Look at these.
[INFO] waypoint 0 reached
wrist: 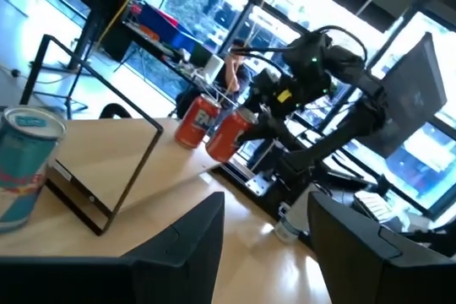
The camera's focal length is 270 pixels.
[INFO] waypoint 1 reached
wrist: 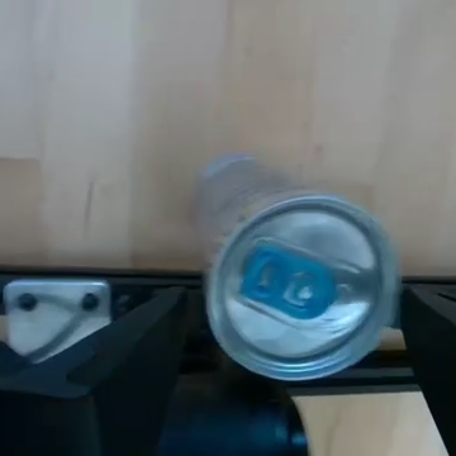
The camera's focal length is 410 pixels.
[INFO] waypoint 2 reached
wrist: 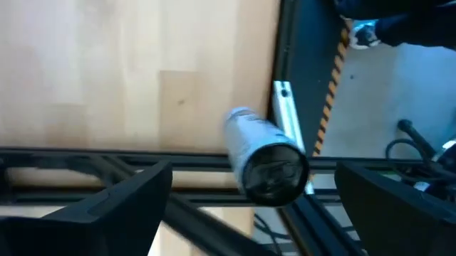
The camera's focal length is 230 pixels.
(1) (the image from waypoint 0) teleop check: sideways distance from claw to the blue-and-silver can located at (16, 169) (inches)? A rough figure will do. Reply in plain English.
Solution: Compared with the fingertips, the blue-and-silver can located at (16, 169) sits off to the side by 9 in to the left.
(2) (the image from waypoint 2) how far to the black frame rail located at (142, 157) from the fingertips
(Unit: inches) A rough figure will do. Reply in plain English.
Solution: The Euclidean distance from the gripper fingertips to the black frame rail located at (142, 157) is 9 in.
